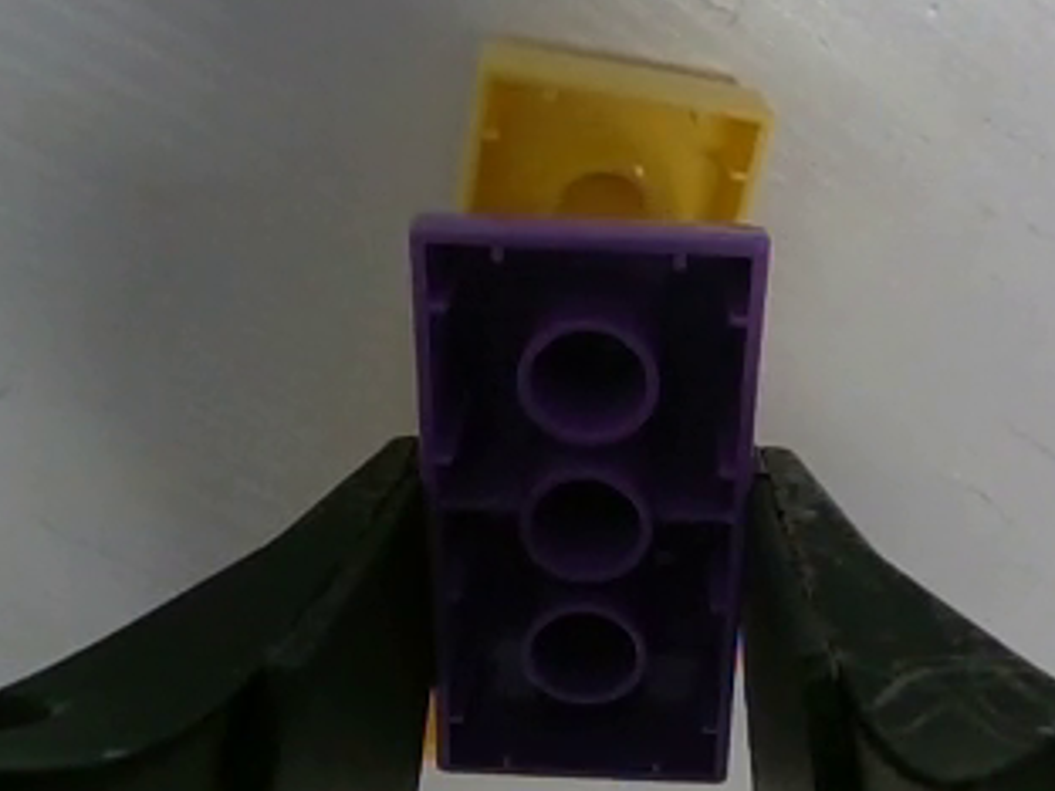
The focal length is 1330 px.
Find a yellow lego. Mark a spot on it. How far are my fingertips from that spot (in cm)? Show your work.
Where the fingertips would meet: at (592, 470), depth ≈ 14.9 cm
Yellow lego: at (617, 126), depth ≈ 15.0 cm
Ahead = object depth - fingertip depth = 15.0 - 14.9 = 0.1 cm
Right of the fingertips ≈ 0.3 cm
Down from the fingertips ≈ -3.9 cm
Total distance = √(ahead² + right² + down²) = √(0.1² + 0.3² + (-3.9)²) = 3.9 cm
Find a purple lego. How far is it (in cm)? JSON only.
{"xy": [590, 478], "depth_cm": 12.9}
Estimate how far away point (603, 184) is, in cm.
15.4
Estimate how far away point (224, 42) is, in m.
0.147
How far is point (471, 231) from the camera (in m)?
0.122
